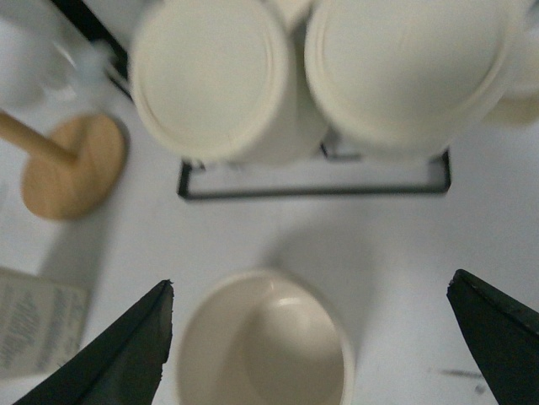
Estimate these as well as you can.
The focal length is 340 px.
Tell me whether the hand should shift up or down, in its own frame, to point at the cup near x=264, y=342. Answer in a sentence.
In gripper coordinates, pointing straight at the cup near x=264, y=342 requires the gripper to move down.
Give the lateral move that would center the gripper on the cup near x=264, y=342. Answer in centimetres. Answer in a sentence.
Centering the tool tip on the cup near x=264, y=342 calls for a sideways translation of 1.2 centimetres to the left.
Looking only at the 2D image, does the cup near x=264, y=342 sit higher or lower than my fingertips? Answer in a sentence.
In the 2D image, the cup near x=264, y=342 appears lower than the fingertips.
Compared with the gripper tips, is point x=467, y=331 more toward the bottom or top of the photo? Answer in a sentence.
Point x=467, y=331 is closer to the bottom edge than the gripper tips.
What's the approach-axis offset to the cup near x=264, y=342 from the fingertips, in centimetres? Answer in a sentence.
Moving straight along its axis, the tool tip reaches the level of the cup near x=264, y=342 after 7.9 centimetres.
